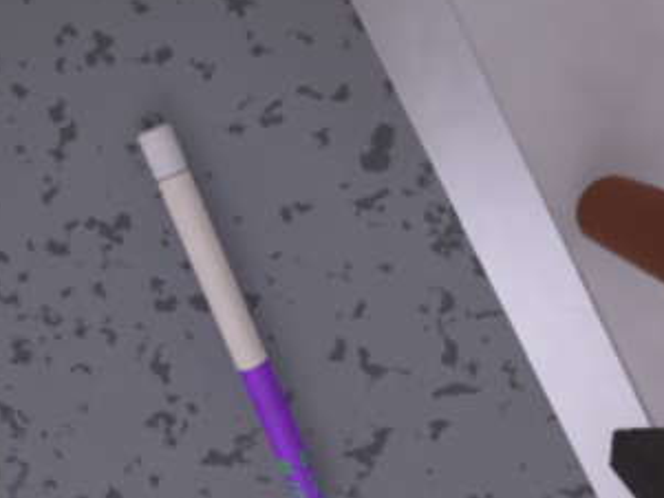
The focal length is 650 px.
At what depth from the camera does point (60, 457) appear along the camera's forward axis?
21.2cm

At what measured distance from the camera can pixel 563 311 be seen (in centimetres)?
20.4

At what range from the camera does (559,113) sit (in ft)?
2.650

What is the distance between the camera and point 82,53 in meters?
0.180

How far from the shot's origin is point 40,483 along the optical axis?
0.215 m

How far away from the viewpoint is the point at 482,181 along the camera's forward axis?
0.193 m

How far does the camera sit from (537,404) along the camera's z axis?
212 millimetres
